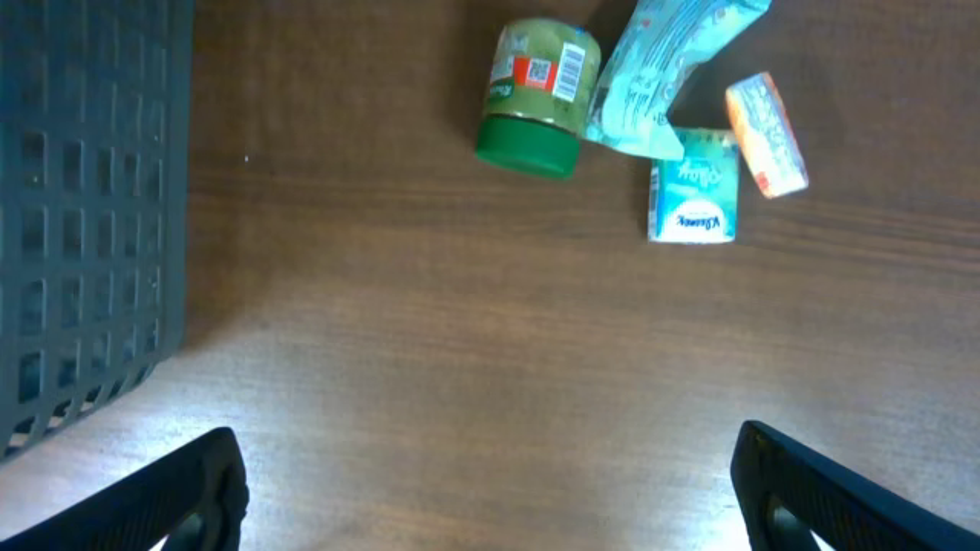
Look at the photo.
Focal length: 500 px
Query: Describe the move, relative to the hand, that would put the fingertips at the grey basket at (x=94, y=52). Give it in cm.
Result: left 21.7 centimeters; up 6.4 centimeters; forward 22.4 centimeters
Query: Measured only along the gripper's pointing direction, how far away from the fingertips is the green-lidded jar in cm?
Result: approximately 24.9 centimeters
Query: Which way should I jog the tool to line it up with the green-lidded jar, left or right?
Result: right
